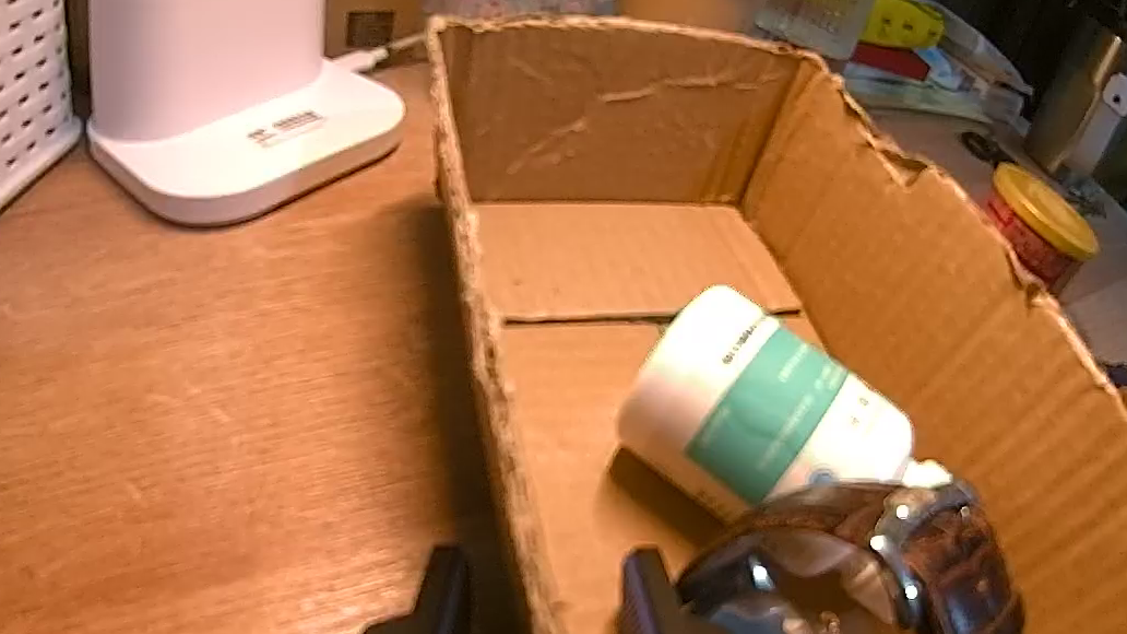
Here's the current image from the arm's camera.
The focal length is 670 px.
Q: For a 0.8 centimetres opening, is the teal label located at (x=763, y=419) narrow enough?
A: Nope
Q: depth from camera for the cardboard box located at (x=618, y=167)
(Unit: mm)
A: 211 millimetres
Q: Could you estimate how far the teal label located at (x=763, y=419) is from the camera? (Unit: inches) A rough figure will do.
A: 5 inches
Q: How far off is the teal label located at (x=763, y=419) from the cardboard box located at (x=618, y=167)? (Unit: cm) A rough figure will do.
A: 12 centimetres
